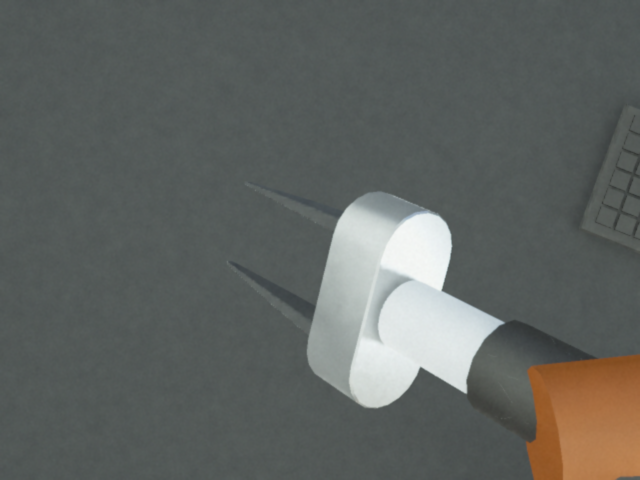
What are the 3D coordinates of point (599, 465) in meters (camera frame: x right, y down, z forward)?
(0.114, 0.092, 0.369)

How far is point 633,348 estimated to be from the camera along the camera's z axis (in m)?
0.843

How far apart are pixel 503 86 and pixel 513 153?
0.067 meters

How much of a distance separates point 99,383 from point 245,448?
14.9 cm

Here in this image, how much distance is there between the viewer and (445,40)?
0.884 m

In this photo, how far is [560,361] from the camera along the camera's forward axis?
0.410 meters

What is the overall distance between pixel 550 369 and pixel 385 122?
0.508 m

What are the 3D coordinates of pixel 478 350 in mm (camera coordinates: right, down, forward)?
(76, 53, 435)

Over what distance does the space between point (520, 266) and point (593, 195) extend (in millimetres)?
96

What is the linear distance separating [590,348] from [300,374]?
0.893ft

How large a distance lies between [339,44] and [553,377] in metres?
0.561

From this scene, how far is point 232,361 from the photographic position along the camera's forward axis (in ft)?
2.760

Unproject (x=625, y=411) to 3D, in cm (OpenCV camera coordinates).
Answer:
(12.6, 7.1, 37.2)

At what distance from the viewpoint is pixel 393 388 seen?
0.521m

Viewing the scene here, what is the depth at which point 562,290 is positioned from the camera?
0.850 meters

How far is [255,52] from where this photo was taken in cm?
88.2

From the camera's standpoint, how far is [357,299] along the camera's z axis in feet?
1.614

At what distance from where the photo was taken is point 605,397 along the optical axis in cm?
37.6
